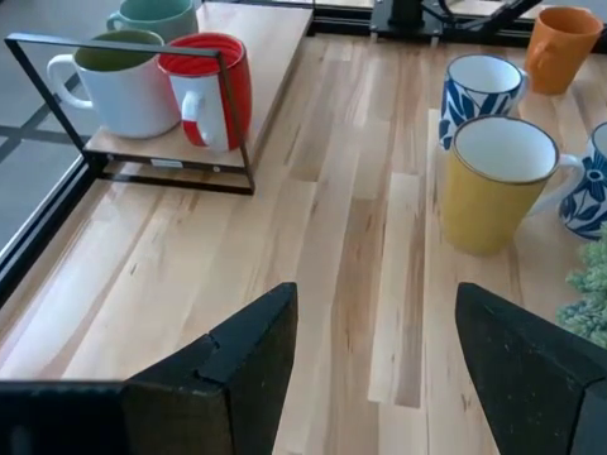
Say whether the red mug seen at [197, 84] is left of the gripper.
Yep
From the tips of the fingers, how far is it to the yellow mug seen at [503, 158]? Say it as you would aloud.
Three hundred forty-one millimetres
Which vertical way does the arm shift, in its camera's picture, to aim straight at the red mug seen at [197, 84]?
Up
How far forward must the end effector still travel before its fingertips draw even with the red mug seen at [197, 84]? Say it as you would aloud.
Three hundred four millimetres
